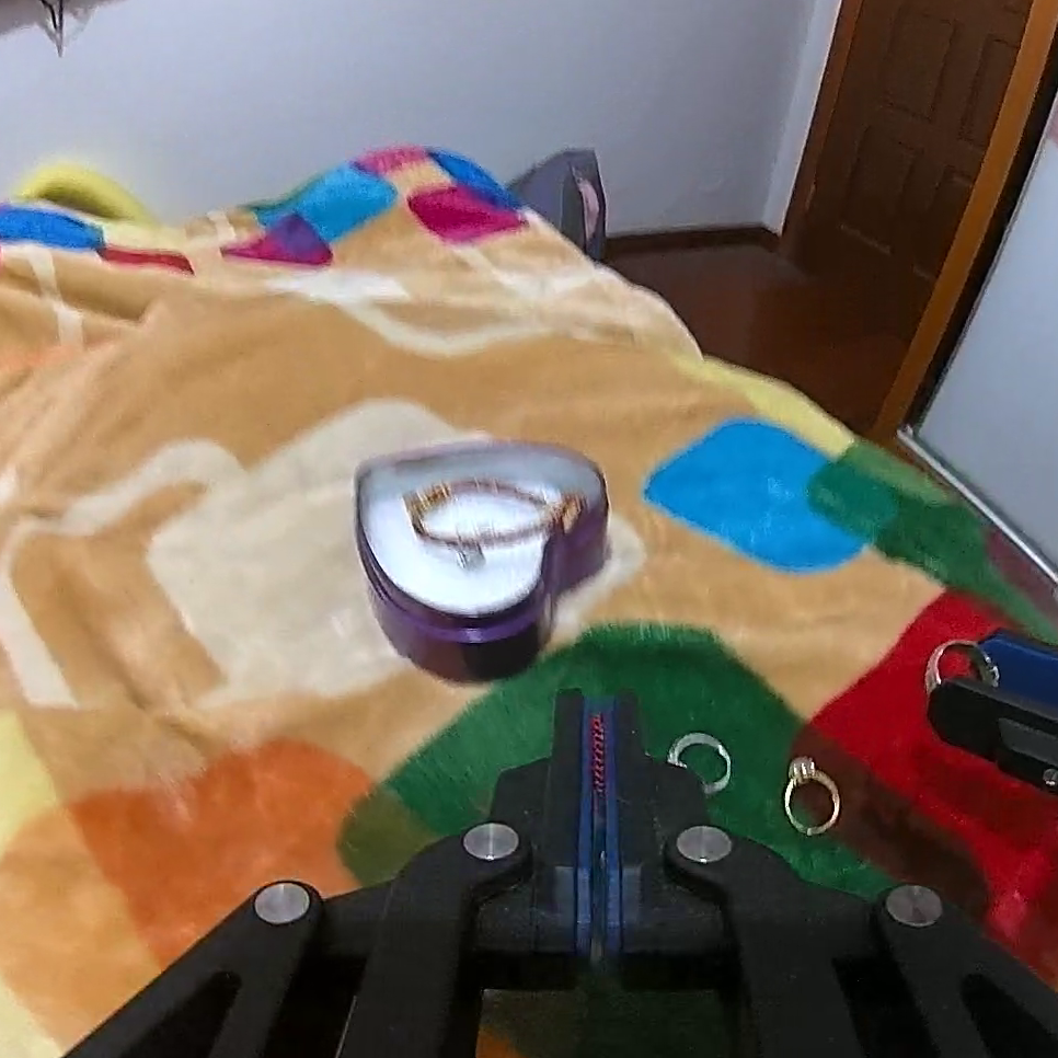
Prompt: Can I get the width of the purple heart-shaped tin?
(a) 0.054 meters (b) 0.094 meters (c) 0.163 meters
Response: (b) 0.094 meters

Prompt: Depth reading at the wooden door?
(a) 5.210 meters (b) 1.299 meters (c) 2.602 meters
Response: (b) 1.299 meters

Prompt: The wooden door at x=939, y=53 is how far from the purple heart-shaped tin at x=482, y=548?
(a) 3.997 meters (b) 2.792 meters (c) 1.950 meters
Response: (c) 1.950 meters

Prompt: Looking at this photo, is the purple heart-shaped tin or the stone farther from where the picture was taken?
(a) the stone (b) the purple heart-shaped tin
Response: (b) the purple heart-shaped tin

